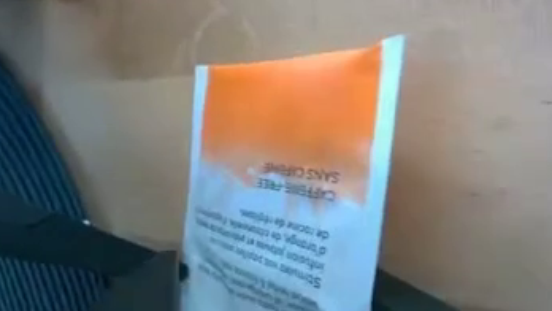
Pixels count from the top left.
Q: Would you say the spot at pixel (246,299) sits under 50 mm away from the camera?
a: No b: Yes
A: a
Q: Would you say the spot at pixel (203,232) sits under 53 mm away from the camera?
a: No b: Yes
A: a
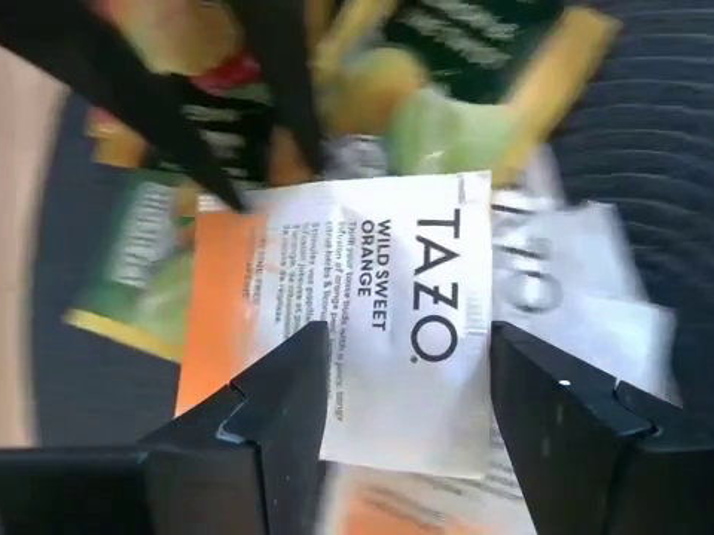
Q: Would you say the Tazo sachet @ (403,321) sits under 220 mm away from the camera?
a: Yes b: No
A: a
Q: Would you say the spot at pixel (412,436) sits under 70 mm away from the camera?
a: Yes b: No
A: b
